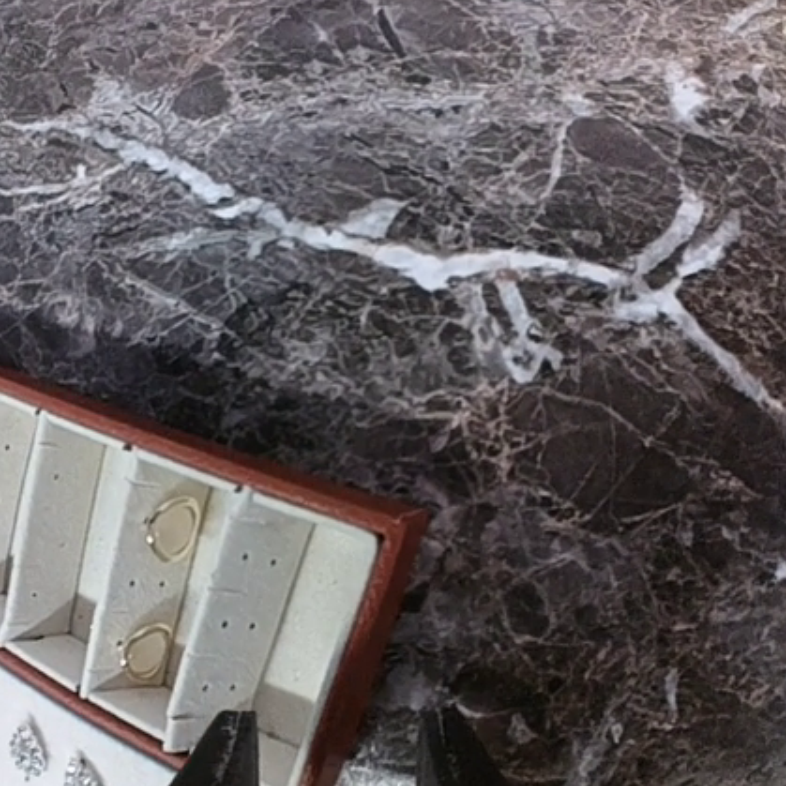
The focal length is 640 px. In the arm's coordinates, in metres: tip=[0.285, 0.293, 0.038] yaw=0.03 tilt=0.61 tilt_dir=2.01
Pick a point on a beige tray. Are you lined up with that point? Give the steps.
Beige tray: at (381, 589)
Where the gripper would land if lowered vertically: (350, 720)
Gap right in the image ≈ 0.006 m
Gap up in the image ≈ 0.024 m
Image right, in the arm's axes = (cos(yaw), sin(yaw)) = (cos(0.03), sin(0.03)) = (1.000, 0.030)
Image up, in the arm's axes = (-sin(yaw), cos(yaw)) = (-0.030, 1.000)
Move = gap right × image right + gap up × image up = 0.006 × (1.000, 0.030) + 0.024 × (-0.030, 1.000) = (0.005, 0.024) m
Target = tip + move = (0.285, 0.293) + (0.005, 0.024) = (0.290, 0.317) m
Distance to move = √(0.005² + 0.024²) = 0.025 m
Lined up (within 0.02 m)? 0.025 ≥ 0.02, so no
